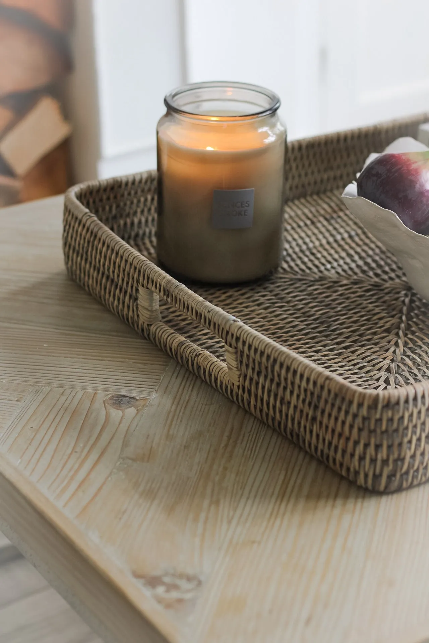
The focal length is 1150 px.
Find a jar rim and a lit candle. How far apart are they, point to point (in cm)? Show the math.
Jar rim: at (228, 90), depth ≈ 90.4 cm
Lit candle: at (221, 183), depth ≈ 84.1 cm
Difference in the image plane ≈ 8.1 cm
Depth difference = 90.4 - 84.1 = 6.3 cm
Straight-line distance = √(difference in the image plane² + depth difference²) = √(8.1² + 6.3²) = 10.3 cm
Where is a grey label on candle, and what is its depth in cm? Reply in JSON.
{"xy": [233, 208], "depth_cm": 84.9}
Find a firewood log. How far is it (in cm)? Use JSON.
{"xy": [48, 175], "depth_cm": 165.0}
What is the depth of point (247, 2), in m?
1.685
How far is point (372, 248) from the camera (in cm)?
95.0
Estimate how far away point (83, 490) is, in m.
0.707
